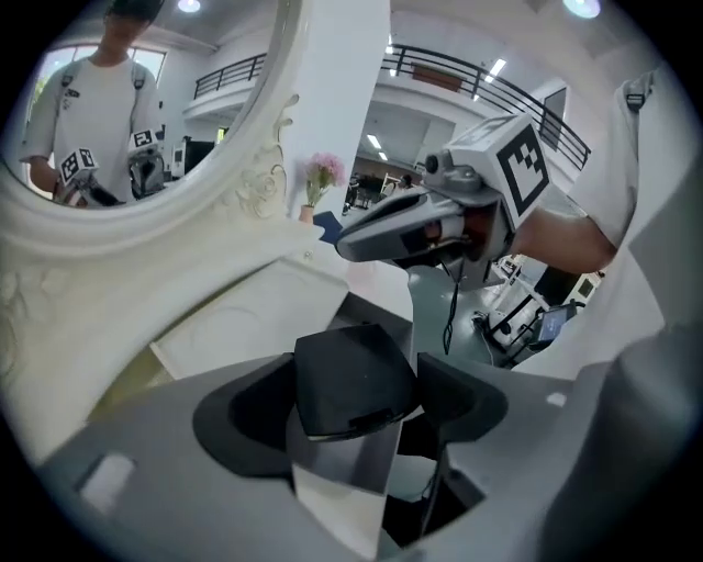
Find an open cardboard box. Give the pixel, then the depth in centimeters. No open cardboard box in view
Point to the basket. No basket in view
